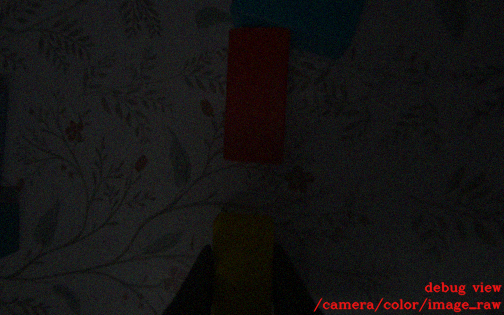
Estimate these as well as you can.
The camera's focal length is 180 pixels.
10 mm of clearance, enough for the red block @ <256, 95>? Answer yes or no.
No.
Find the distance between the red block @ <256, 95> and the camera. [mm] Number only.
85
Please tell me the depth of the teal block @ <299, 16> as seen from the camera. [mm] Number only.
82
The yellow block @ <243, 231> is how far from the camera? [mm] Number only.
82
